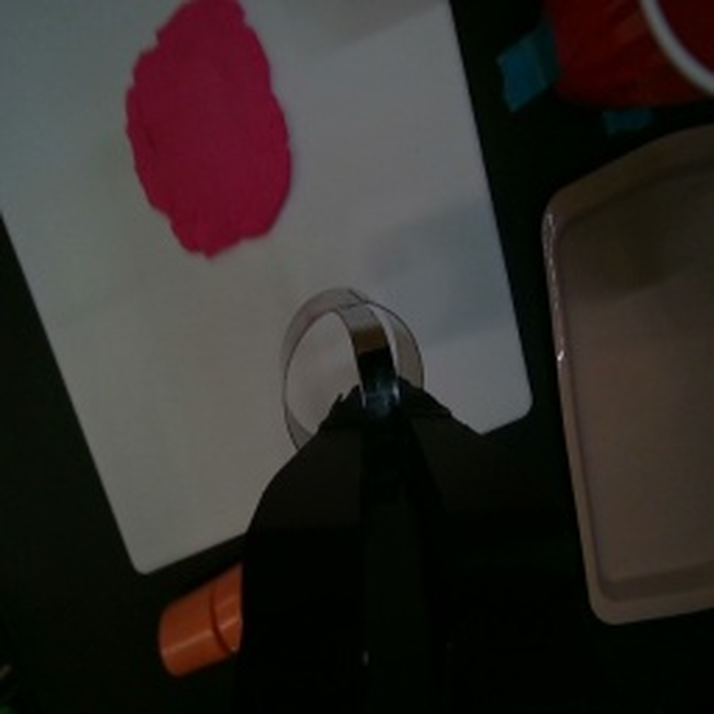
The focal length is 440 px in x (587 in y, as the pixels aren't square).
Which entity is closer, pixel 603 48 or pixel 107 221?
pixel 603 48

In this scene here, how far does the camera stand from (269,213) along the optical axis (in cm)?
25.0

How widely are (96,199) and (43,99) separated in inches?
1.95

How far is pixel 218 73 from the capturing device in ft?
0.791

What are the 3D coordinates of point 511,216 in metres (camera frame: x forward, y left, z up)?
(0.252, -0.090, 0.061)

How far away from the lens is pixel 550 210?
0.246 meters

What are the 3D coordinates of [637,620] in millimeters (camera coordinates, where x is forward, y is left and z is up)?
(273, -177, -125)

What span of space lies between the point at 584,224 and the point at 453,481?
0.213 m

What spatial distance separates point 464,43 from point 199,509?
0.261 metres

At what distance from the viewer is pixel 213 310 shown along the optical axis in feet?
0.848

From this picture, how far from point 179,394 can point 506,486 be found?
0.229 meters

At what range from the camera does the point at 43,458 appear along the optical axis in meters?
0.278

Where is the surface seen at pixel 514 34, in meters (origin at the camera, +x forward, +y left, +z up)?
(0.240, -0.088, 0.134)

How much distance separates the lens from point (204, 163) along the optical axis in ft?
0.811

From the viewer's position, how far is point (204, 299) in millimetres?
258

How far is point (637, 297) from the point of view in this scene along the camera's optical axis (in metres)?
0.253

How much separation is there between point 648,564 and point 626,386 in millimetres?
90

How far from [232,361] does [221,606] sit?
0.354ft

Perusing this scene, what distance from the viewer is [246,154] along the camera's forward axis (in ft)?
0.808
